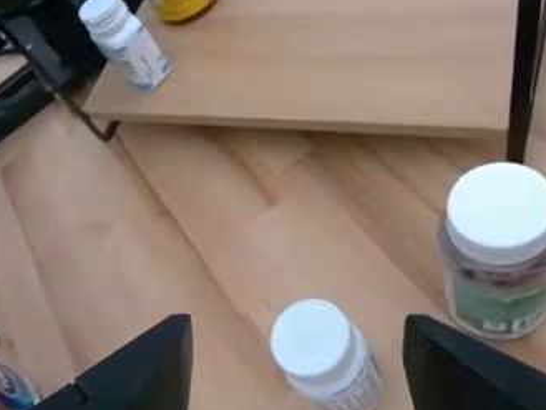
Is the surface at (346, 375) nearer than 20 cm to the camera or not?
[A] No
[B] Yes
[A] No

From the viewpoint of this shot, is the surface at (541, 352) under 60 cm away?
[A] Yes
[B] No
[A] Yes

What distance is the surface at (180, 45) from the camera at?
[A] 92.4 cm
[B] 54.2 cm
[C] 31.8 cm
[B] 54.2 cm

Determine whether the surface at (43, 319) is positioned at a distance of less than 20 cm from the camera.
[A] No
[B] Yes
[A] No

